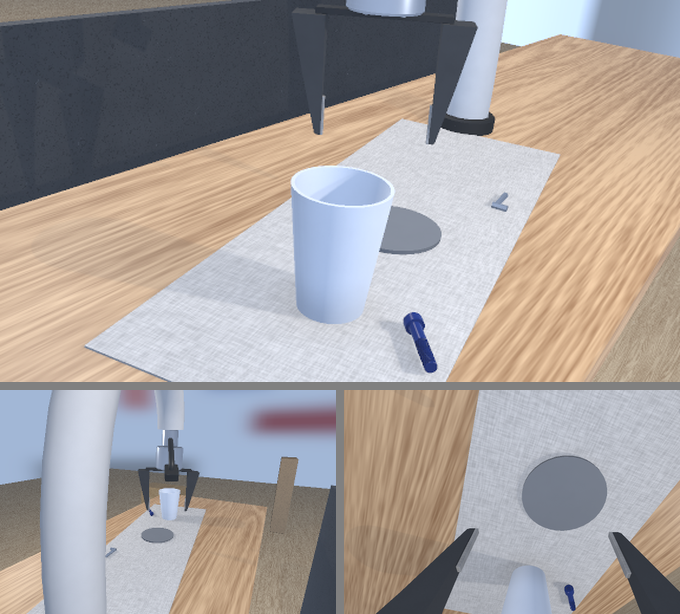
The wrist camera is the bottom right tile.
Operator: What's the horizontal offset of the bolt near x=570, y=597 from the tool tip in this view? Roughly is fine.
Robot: Right by 5 centimetres.
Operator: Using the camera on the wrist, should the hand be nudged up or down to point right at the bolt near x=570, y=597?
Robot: Down.
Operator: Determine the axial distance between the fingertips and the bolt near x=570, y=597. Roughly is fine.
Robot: Around 8 centimetres.
